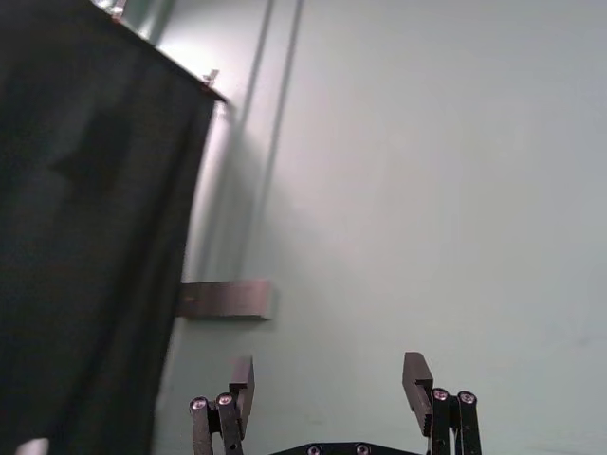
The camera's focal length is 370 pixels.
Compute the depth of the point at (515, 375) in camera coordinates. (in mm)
~590 mm
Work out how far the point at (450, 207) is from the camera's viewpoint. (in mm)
~750 mm
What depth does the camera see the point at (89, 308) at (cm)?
~82.1 cm
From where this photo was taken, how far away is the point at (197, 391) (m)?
~0.847 m
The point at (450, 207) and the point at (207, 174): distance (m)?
~0.716 m
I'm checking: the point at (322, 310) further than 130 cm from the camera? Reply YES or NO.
NO
